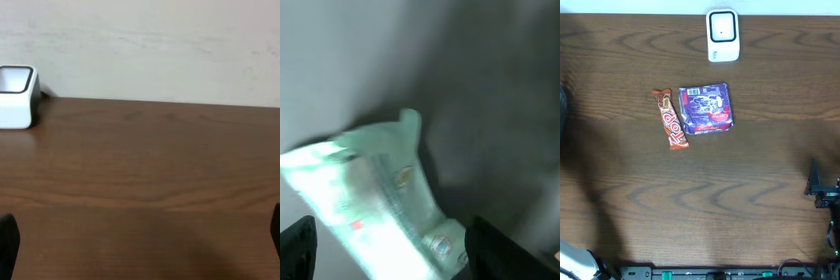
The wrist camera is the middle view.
Determine if the end effector, advanced 5cm along its pointing direction, would still be short of the packet at x=373, y=206. Yes or no?
no

For alignment with the packet at x=373, y=206, what lateral step should the arm take? In cm, please.
left 0.8cm

